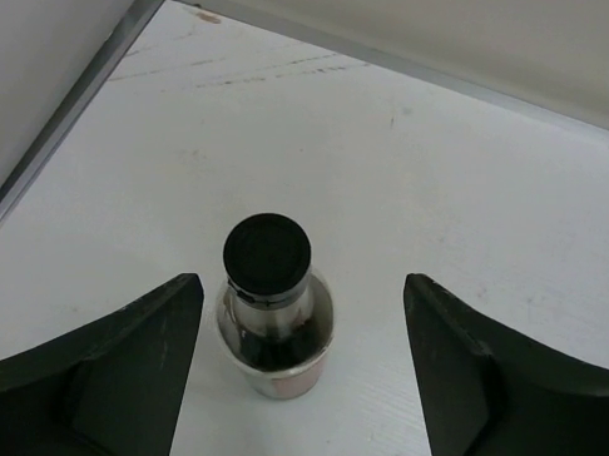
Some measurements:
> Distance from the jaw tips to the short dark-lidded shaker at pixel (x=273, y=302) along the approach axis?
Approx. 0.012 metres
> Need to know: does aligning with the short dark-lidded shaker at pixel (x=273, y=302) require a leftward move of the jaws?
Yes
